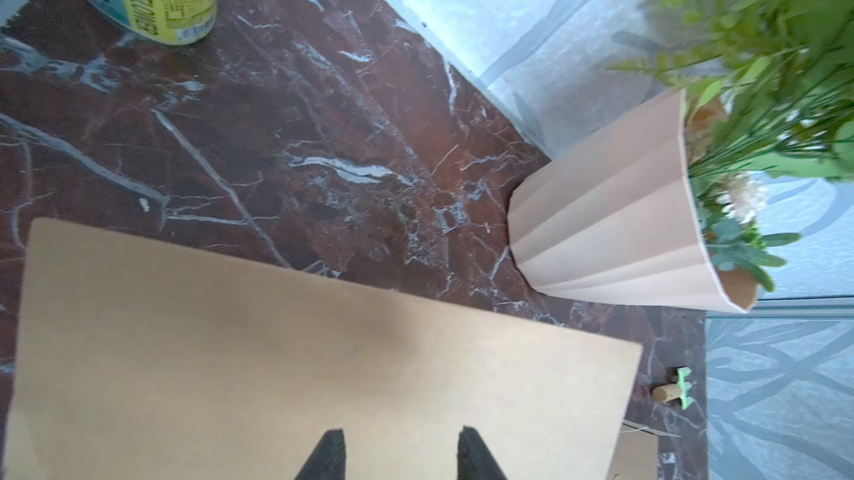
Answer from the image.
How should I move, left or right, to get my gripper in line with the flower pot located at (604, 228)? Answer: Pretty sure it's right.
What's the approach distance from the fingertips to the flower pot located at (604, 228) (cm)? Answer: Close to 20.4 centimeters.
